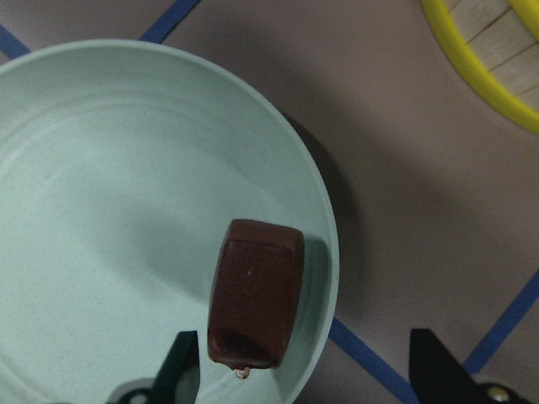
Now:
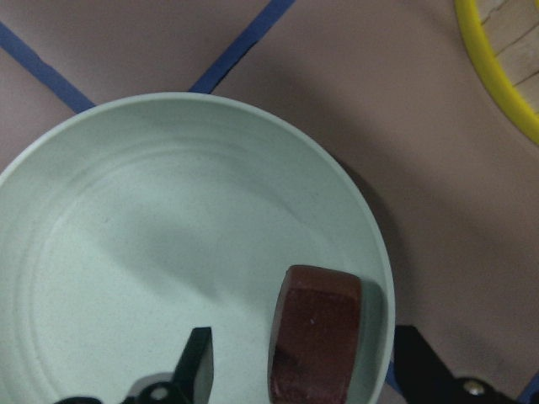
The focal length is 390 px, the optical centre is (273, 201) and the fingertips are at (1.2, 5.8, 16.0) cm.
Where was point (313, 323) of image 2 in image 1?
[250, 274]
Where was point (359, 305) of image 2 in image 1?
[301, 260]
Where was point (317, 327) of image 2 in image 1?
[254, 279]
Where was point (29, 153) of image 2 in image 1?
out of view
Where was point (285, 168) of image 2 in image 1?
[233, 124]
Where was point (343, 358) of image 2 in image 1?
[281, 309]
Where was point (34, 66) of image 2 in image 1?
out of view
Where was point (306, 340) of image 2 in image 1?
[244, 292]
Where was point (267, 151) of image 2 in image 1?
[214, 105]
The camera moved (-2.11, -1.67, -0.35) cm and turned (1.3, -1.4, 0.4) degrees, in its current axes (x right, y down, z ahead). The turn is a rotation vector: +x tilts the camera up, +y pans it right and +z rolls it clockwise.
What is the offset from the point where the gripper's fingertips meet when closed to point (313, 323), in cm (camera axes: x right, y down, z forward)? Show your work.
Match in image 1: (250, 274)
Lens distortion: small
Without the rotation = (250, 274) rotated by (-1.3, 1.4, -0.4) degrees = (260, 283)
Shift in x = 260 - 313 = -53 px
Pixels from centre = 260 - 273 = -13 px
Depth = (focal length · move right - pixels from centre · move ahead) / shift = (390 · (-2.11) - (-13) · (-0.35)) / (-53) = (-822.9 - 4.55) / (-53) = -827.45 / (-53) = 15.6 cm
Right of the camera = (x - centre x) · depth / focal length = (313 - 273) · 15.6 / 390 = 1.6 cm
Down from the camera = (y - centre y) · depth / focal length = (323 - 201) · 15.6 / 390 = 4.9 cm
Offset = (right, down, depth) - fingertips = (1.6, 4.9, 15.6) - (1.2, 5.8, 16.0) = (0.4, -0.9, -0.4) cm
Between the fingers? yes
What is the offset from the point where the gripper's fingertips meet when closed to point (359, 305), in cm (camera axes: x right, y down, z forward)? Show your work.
Match in image 1: (301, 260)
Lens distortion: small
Without the rotation = (301, 260) rotated by (-1.3, 1.4, -0.4) degrees = (311, 269)
Shift in x = 311 - 359 = -48 px
Pixels from centre = 311 - 273 = 38 px
Depth = (focal length · move right - pixels from centre · move ahead) / shift = (390 · (-2.11) - 38 · (-0.35)) / (-48) = (-822.9 - (-13.3)) / (-48) = -809.6 / (-48) = 16.9 cm
Right of the camera = (x - centre x) · depth / focal length = (359 - 273) · 16.9 / 390 = 3.7 cm
Down from the camera = (y - centre y) · depth / focal length = (305 - 201) · 16.9 / 390 = 4.5 cm
Offset = (right, down, depth) - fingertips = (3.7, 4.5, 16.9) - (1.2, 5.8, 16.0) = (2.5, -1.3, 0.9) cm
Between the fingers? maybe
